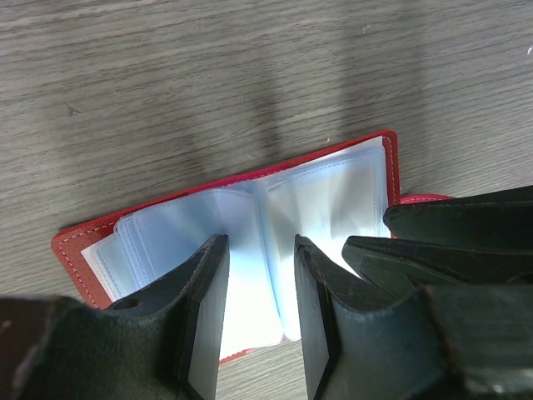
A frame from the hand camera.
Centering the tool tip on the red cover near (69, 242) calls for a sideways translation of 78 millimetres to the left.
